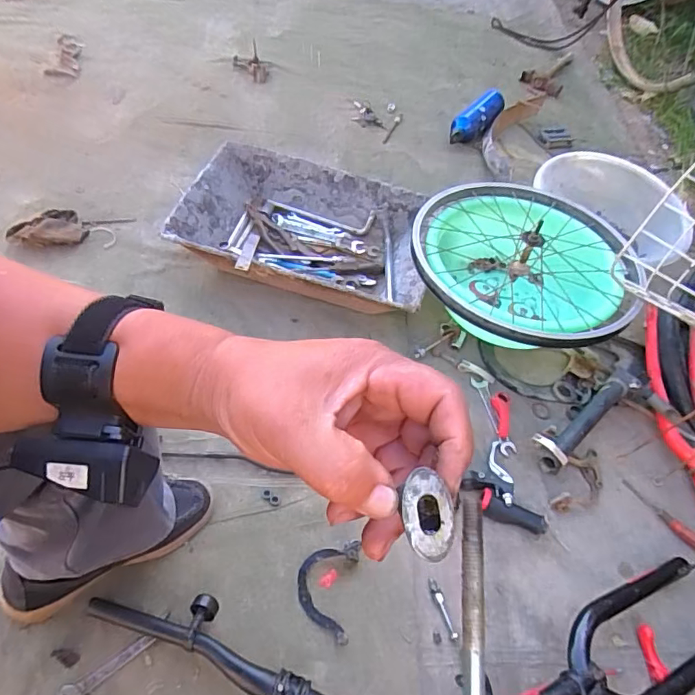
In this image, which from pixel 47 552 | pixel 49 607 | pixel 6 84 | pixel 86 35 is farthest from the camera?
pixel 86 35

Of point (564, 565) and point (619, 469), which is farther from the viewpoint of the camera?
point (619, 469)

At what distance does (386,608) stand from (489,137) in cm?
106.4

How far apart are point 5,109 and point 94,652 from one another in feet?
3.989

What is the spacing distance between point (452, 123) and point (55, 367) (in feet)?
3.987

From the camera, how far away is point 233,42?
4.781 ft

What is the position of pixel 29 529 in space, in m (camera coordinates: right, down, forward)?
(-0.309, 0.177, 0.497)

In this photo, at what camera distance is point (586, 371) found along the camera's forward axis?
36.57 inches

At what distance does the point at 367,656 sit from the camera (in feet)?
2.170

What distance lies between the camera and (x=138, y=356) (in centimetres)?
26.1

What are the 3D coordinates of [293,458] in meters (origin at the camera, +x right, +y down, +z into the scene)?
(-0.022, 0.045, 0.209)

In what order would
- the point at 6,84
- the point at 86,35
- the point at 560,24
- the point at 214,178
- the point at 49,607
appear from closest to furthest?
the point at 49,607 < the point at 214,178 < the point at 6,84 < the point at 86,35 < the point at 560,24

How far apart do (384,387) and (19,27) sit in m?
1.744

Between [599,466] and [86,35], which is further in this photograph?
[86,35]

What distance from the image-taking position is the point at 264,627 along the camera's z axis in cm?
67.3

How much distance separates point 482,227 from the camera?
942mm

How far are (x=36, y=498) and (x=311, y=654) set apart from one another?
43.0 centimetres

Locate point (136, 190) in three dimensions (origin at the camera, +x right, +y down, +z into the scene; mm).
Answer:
(-459, -341, 1111)

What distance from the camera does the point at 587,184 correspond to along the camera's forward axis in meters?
1.139

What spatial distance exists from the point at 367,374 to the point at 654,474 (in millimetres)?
807

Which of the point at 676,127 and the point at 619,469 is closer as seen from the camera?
the point at 619,469

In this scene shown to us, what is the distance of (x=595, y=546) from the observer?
77.6 cm

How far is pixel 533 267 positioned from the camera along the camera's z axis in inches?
36.37
